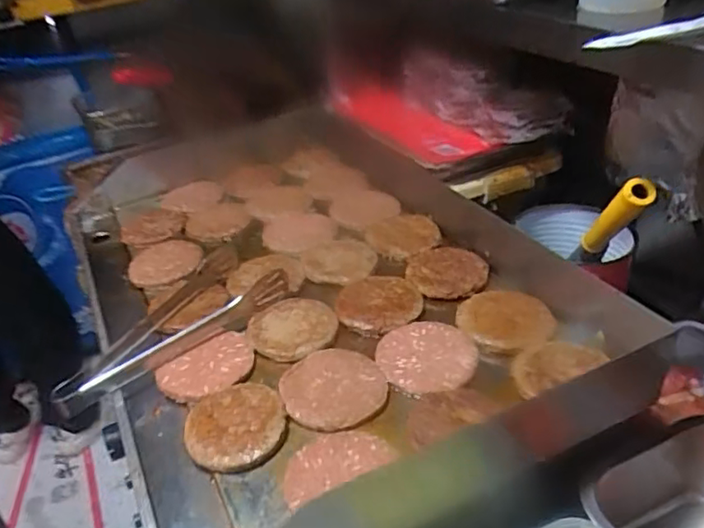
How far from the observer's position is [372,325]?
2.190ft

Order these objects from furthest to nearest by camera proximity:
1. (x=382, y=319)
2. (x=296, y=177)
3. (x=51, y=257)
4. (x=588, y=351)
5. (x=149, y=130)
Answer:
(x=51, y=257) > (x=149, y=130) > (x=296, y=177) > (x=382, y=319) > (x=588, y=351)

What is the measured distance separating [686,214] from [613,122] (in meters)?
0.144

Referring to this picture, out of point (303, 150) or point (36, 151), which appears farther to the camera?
point (36, 151)

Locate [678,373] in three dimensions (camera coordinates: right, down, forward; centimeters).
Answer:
(38.4, 13.0, 73.0)

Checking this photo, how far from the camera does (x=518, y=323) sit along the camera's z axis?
64.8 cm

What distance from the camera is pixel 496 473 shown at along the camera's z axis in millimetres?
542

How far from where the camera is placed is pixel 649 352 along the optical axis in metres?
0.510

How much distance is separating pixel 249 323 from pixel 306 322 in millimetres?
70

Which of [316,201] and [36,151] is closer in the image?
[316,201]

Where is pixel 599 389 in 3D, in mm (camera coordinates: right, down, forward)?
(204, 103, 506)

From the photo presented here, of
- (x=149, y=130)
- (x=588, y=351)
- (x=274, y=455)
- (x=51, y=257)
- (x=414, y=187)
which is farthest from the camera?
(x=51, y=257)

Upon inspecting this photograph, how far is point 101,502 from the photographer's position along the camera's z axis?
1449mm

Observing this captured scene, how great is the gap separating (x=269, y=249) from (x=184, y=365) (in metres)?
0.239

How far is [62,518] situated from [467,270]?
1270 mm

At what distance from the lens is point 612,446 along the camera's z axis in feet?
1.880

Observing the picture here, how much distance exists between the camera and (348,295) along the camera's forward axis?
28.00 inches

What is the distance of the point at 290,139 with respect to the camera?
3.283 feet

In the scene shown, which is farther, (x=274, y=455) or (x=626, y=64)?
(x=626, y=64)

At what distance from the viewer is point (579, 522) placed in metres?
0.511

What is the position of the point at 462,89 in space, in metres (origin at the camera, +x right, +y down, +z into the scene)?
(0.160, -0.254, 0.878)

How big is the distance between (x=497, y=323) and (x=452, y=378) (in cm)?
9.5

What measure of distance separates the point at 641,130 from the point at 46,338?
1.314 m
